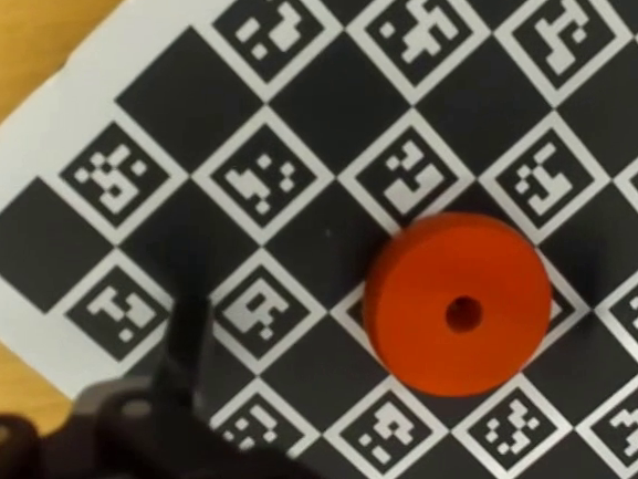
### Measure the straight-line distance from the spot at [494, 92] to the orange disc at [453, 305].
43 millimeters

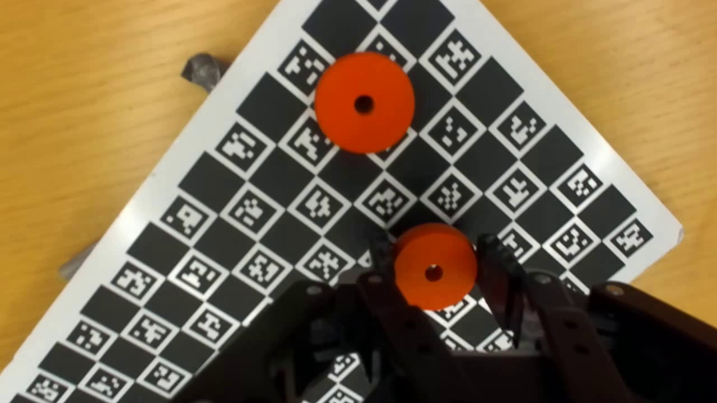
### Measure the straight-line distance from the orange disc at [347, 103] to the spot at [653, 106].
135 millimeters

